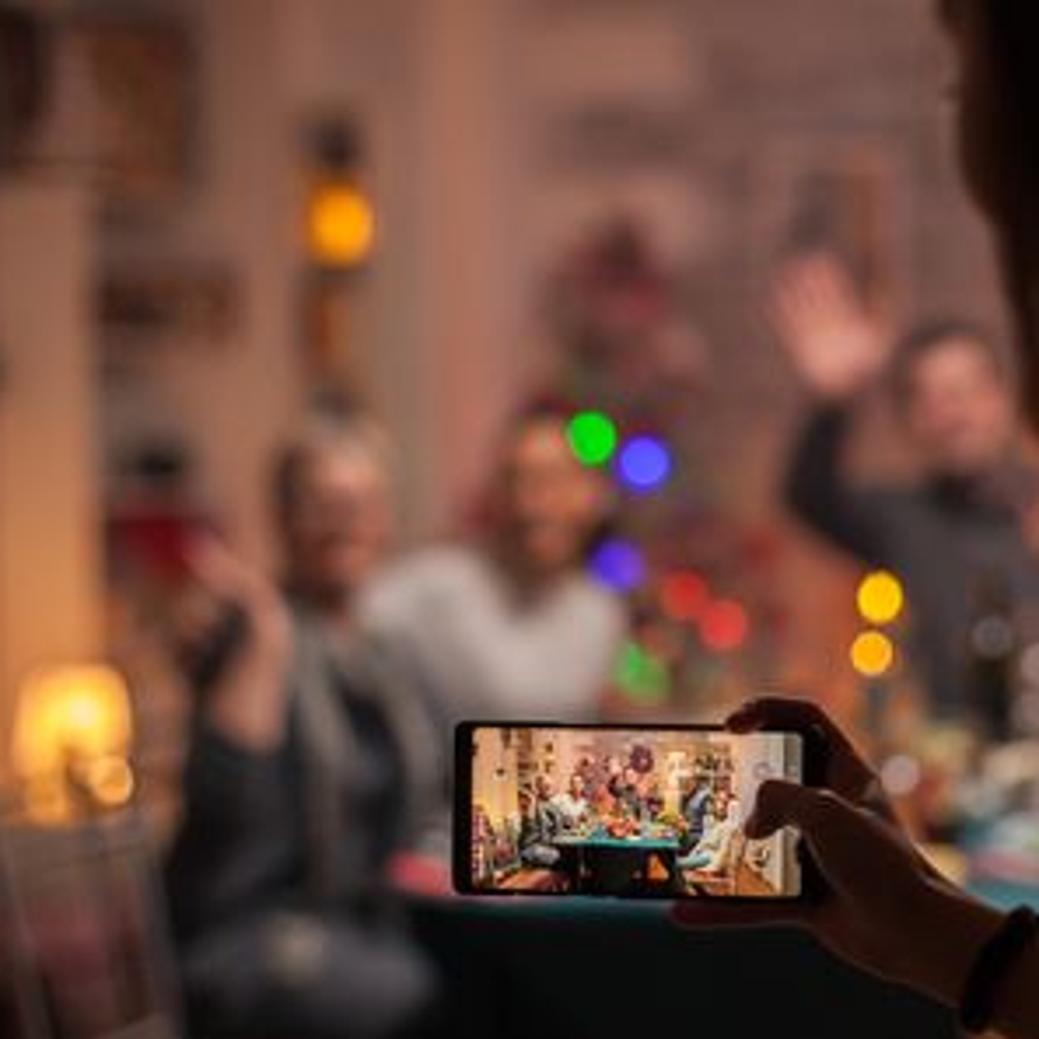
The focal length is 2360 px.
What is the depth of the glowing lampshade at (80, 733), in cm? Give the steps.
Endpoints: (72, 662), (72, 822)
Physical span ≈ 27.7 cm
Apparent span = 822 - 662 = 160 px
Distance = focal length · physical span / apparent span = 2360 · 27.7 / 160 = 408.6 cm
